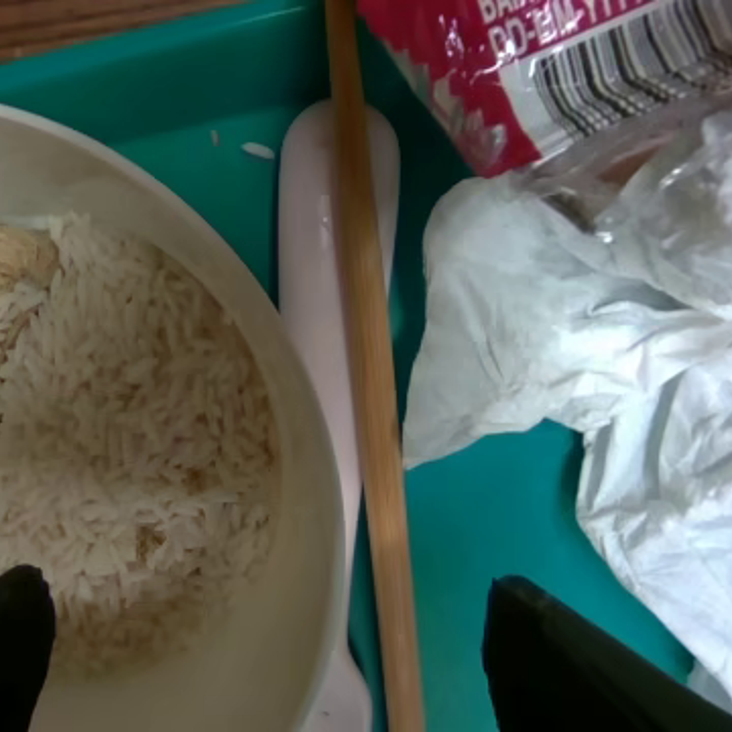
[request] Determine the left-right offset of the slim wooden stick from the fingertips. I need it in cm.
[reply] right by 1.6
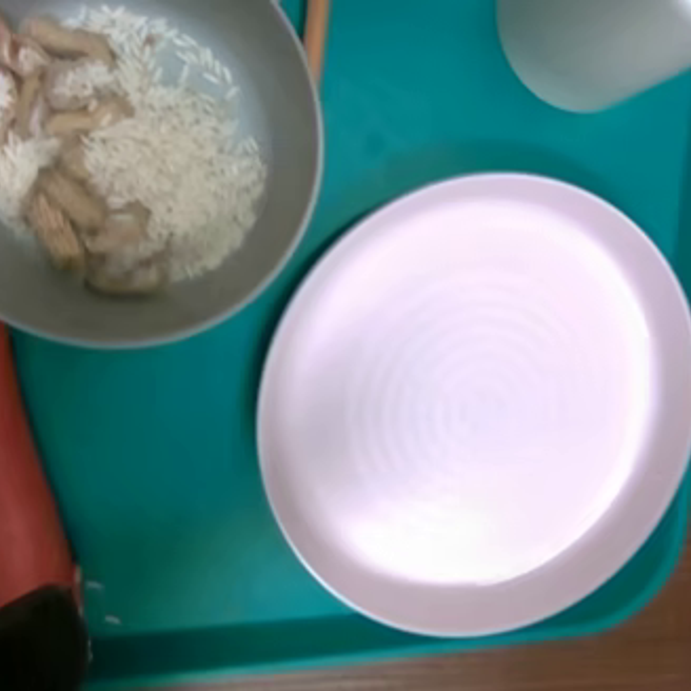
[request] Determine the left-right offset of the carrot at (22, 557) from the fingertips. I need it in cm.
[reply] left by 12.9
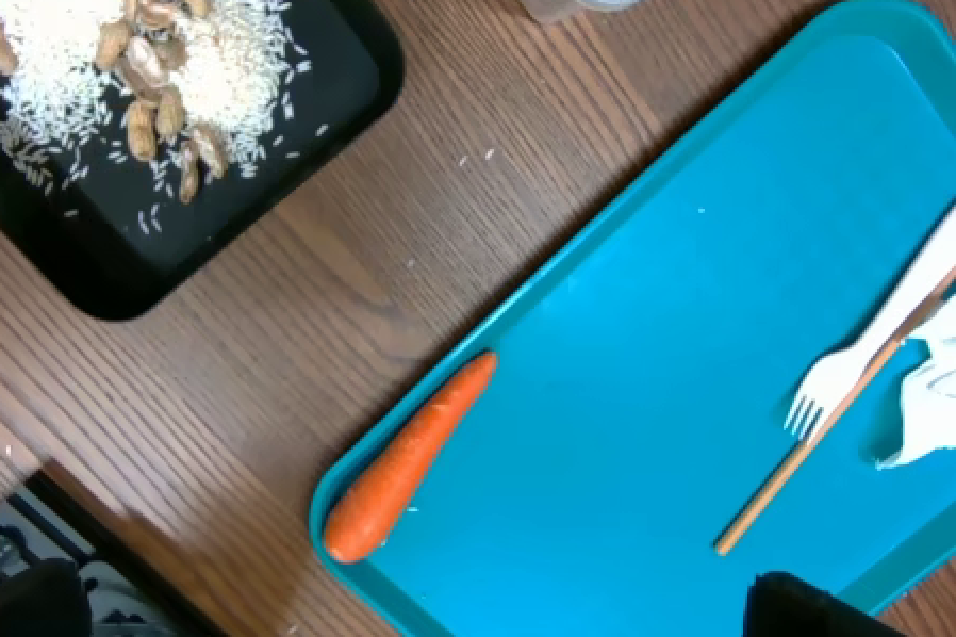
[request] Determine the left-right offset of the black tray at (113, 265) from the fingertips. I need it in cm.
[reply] left by 15.1
